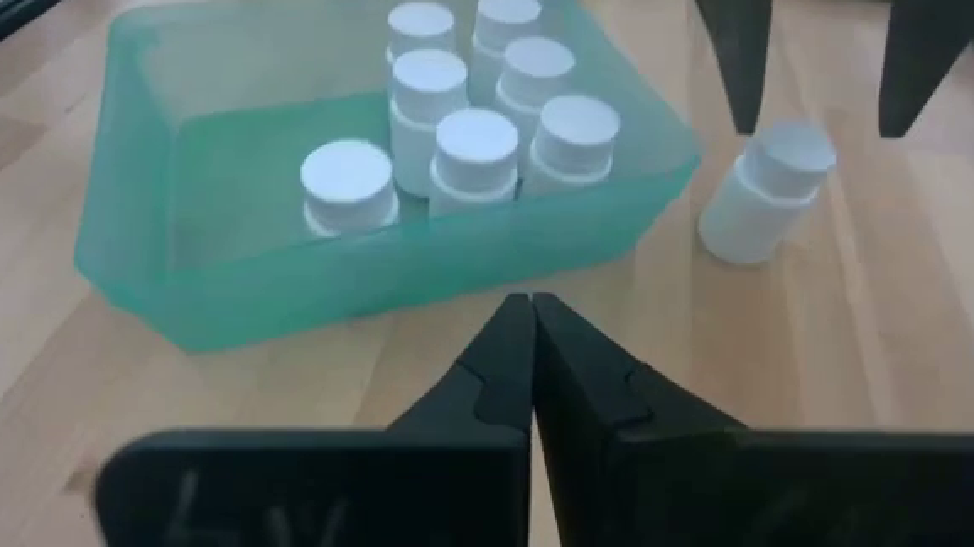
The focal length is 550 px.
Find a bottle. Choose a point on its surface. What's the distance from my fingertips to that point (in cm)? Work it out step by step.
Where the fingertips would meet: pixel (527, 338), depth ≈ 10.9 cm
Bottle: pixel (767, 193), depth ≈ 25.8 cm
Forward = object depth - fingertip depth = 25.8 - 10.9 = 14.9 cm
Right of the fingertips ≈ 12.7 cm
Down from the fingertips ≈ -4.3 cm
Total distance = √(forward² + right² + down²) = √(14.9² + 12.7² + (-4.3)²) = 20.0 cm
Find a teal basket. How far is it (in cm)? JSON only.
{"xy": [245, 80], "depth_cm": 33.2}
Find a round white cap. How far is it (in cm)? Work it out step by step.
Pixel: (507, 9)
Edge pixels: (477, 16), (537, 26)
Size in pixels = √((537 - 477)² + (26 - 16)²) = 61 px
Actual size ≈ 3.3 cm
Distance = focal length · actual size / size in pixels = 550 · 3.3 / 61 = 29.8 cm
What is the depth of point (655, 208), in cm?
25.9
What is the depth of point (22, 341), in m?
0.239
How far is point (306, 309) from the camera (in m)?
0.236
